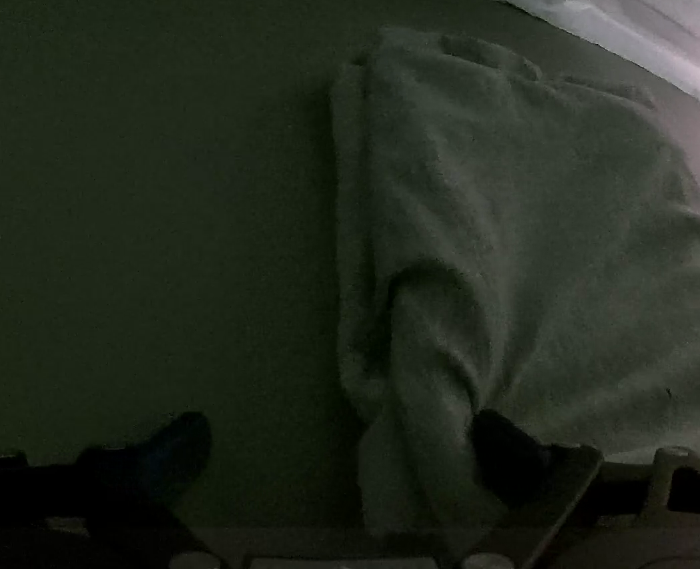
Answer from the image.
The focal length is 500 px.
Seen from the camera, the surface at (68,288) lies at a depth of 16.7 cm.
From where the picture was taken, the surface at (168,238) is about 18.9 cm away.
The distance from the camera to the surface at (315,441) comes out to 16.9 cm.
